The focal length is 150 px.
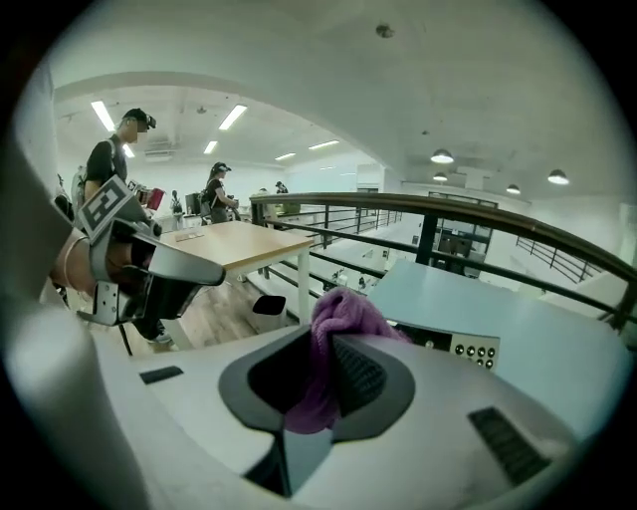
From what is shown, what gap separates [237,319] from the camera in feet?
3.98

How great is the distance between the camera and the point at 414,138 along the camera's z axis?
3113 mm

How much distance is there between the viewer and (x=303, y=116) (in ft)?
5.52

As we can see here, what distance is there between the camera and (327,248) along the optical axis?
2858mm

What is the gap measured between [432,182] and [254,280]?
24.671ft

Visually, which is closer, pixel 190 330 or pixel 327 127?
pixel 190 330

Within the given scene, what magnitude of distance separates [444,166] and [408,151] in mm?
1671

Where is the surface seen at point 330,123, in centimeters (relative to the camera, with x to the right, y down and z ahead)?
(16.1, -202.7, 193.9)

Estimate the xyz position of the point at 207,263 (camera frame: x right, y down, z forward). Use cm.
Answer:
(-12.3, 1.3, 14.0)

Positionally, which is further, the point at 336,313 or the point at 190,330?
the point at 190,330

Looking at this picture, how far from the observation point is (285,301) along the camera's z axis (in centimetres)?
108.1

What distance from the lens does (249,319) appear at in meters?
1.22

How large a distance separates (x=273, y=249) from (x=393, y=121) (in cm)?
397.9

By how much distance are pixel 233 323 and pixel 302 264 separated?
3.033 ft

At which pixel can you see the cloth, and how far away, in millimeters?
[343, 313], 96 millimeters

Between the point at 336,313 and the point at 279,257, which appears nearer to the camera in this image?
the point at 336,313

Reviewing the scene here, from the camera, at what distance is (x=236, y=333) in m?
1.07

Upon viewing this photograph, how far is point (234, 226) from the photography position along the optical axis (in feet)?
3.96
